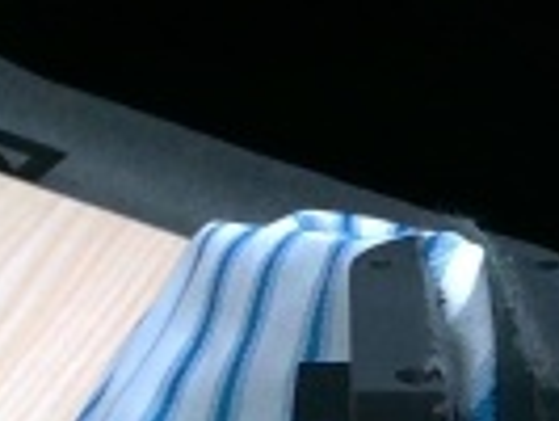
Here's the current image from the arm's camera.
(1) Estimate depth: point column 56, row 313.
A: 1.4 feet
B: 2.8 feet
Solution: A
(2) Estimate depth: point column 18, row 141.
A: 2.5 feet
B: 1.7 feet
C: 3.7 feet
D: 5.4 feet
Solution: D
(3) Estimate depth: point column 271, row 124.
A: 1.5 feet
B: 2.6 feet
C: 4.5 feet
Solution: C
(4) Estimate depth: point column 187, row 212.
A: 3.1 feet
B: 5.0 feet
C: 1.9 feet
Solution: B
